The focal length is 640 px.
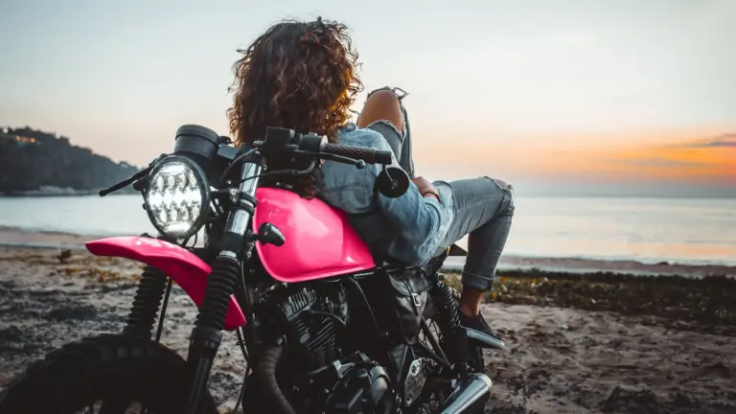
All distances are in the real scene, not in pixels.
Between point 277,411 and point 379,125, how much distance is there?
124 cm

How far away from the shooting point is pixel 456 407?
109 inches

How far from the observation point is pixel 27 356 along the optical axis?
4281mm

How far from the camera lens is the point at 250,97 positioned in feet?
7.45

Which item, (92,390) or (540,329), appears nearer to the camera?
(92,390)

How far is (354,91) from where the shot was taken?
2.39 meters

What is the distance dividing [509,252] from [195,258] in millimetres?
13643

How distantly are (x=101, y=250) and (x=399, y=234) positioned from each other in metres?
1.04

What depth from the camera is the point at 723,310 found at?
6.62 metres

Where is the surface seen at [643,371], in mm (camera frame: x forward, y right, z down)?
(4453, 1922, 1146)

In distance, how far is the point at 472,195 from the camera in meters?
2.85

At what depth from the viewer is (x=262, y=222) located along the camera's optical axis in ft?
6.27

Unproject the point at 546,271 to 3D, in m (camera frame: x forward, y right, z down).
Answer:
(11.16, 3.12, 1.13)

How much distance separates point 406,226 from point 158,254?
3.11ft

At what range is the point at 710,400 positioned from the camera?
12.5ft

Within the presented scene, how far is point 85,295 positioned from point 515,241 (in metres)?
12.2

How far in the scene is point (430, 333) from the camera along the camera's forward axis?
112 inches

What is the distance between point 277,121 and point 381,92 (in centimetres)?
68

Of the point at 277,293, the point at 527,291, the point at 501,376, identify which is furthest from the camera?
the point at 527,291

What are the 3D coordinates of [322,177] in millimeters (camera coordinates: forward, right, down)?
(2199, -157, -101)

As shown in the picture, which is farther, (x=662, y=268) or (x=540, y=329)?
(x=662, y=268)

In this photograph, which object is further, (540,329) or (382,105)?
(540,329)

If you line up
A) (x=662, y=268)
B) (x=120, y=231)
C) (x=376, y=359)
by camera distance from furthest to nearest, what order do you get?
(x=120, y=231) > (x=662, y=268) > (x=376, y=359)
